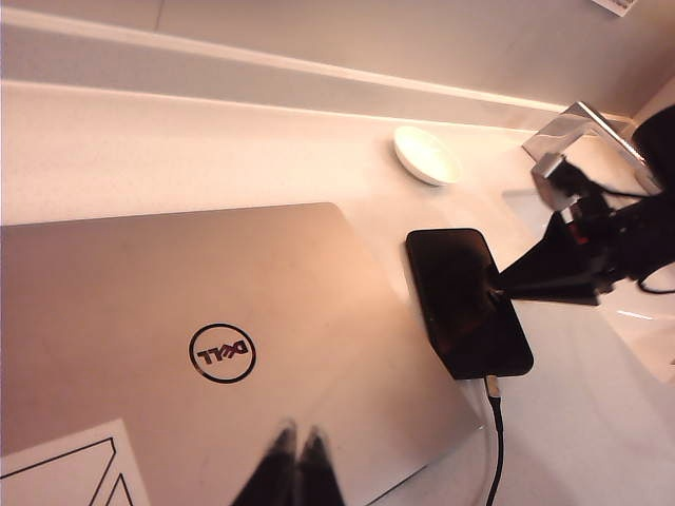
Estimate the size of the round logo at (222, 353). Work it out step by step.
Actual size ≈ 4.0 cm
Edges: (199, 330), (245, 376)
Apparent size = √((245 - 199)² + (376 - 330)²) = 65 px
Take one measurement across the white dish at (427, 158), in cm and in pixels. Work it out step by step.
Actual size ≈ 9.7 cm
Edges: (397, 128), (451, 182)
Apparent size = √((451 - 397)² + (182 - 128)²) = 76 px
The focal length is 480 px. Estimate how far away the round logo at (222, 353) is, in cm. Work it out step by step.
Distance = focal length · actual size / apparent size = 480 · 4.0 / 65 = 29.5 cm
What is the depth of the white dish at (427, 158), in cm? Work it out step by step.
Distance = focal length · actual size / apparent size = 480 · 9.7 / 76 = 61.3 cm
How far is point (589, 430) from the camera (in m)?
0.434
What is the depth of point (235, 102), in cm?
50.4
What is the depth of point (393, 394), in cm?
32.9
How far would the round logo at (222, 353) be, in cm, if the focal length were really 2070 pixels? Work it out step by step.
Distance = focal length · actual size / apparent size = 2070 · 4.0 / 65 = 127.4 cm
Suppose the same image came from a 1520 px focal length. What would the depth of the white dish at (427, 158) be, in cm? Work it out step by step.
Distance = focal length · actual size / apparent size = 1520 · 9.7 / 76 = 194.0 cm
